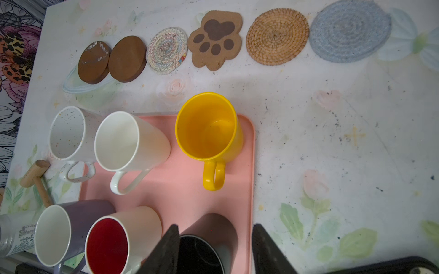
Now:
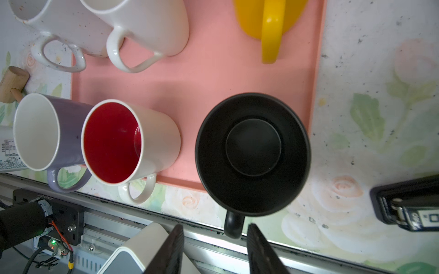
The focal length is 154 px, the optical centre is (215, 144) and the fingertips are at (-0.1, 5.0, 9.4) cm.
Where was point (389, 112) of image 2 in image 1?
[305, 219]
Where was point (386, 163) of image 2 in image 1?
[308, 258]
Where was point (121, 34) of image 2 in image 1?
[120, 175]
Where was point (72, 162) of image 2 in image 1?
[75, 254]
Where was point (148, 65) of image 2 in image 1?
[139, 181]
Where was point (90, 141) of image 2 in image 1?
[91, 247]
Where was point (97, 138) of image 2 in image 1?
[96, 244]
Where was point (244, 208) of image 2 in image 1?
out of view
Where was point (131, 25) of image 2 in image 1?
[128, 169]
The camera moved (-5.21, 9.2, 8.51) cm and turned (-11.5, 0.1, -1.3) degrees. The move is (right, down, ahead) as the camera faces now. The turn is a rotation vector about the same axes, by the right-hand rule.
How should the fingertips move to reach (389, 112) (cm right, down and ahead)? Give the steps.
Same point in image 1: (305, 219)
Lens distortion: small
With the camera's turn undone = (305, 219) rotated by (11.5, -0.1, 1.3) degrees = (297, 185)
Disparity in x = 297 − 389 = -92 px
Pixels from centre = 297 − 215 = 82 px
Depth = (focal length × move right − pixels from centre × move ahead) ÷ disparity = (154 × (-5.21) − 82 × 8.51) ÷ (-92) = (-802.34 − 697.82) ÷ (-92) = -1500.16 ÷ (-92) = 16.3 cm
Right of the camera = (x − centre x) × depth ÷ focal length = (389 − 215) × 16.3 ÷ 154 = 18.4 cm
Down from the camera = (y − centre y) × depth ÷ focal length = (112 − 144) × 16.3 ÷ 154 = -3.4 cm
Offset = (right, down, depth) − fingertips = (18.4, -3.4, 16.3) − (-0.1, 5.0, 9.4) = (18.5, -8.4, 6.9) cm
Would closing now pinch that exact spot? no
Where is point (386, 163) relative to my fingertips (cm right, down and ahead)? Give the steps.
Same point in image 1: (308, 258)
Lens distortion: small
With the camera's turn undone = (308, 258) rotated by (11.5, -0.1, 1.3) degrees = (295, 218)
Disparity in x = 295 − 386 = -91 px
Pixels from centre = 295 − 215 = 80 px
Depth = (focal length × move right − pixels from centre × move ahead) ÷ disparity = (154 × (-5.21) − 80 × 8.51) ÷ (-91) = (-802.34 − 680.8) ÷ (-91) = -1483.14 ÷ (-91) = 16.3 cm
Right of the camera ≈ 18.2 cm
Down from the camera ≈ 1.7 cm
Offset = (right, down, depth) − fingertips = (18.2, 1.7, 16.3) − (-0.1, 5.0, 9.4) = (18.3, -3.3, 6.9) cm
Would closing now pinch that exact spot? no
